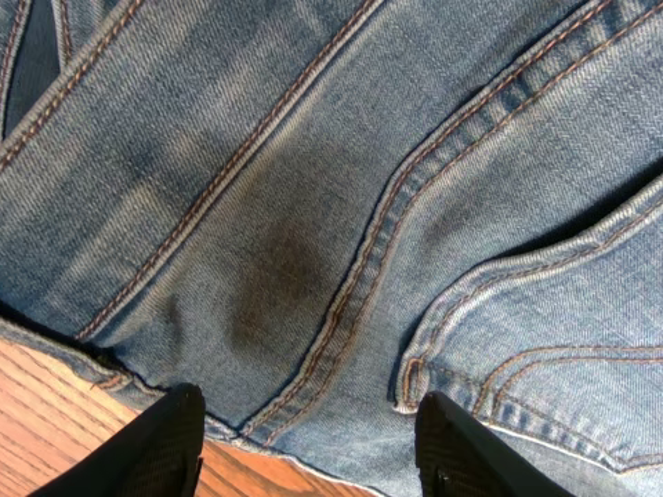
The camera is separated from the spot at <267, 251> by 13.8cm.
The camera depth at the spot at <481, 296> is 15.5cm.
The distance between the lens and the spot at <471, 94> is 13.2cm.
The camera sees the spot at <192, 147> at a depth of 12.1cm.
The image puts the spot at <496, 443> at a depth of 7.0cm.
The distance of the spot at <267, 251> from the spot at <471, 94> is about 7.6cm.
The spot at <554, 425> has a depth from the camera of 18.4cm.
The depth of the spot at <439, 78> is 12.9cm.
